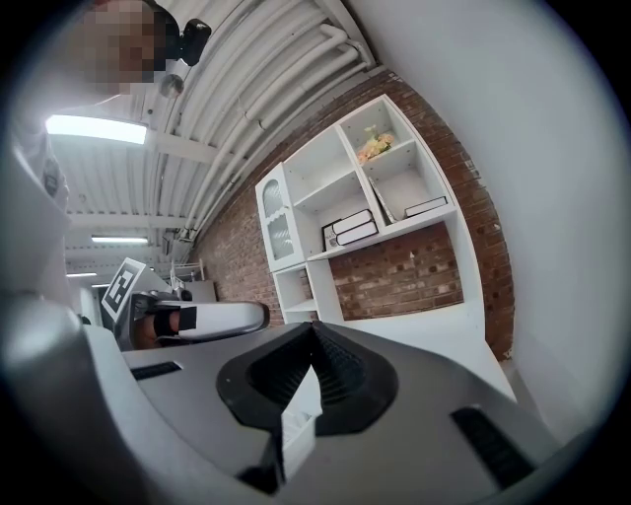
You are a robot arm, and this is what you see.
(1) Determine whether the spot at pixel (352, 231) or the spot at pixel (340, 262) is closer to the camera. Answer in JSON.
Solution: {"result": "spot at pixel (352, 231)"}
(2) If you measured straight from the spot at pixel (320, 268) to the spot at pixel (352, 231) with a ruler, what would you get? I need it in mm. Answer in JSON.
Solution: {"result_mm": 341}
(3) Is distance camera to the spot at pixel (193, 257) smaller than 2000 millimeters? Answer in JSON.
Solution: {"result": false}
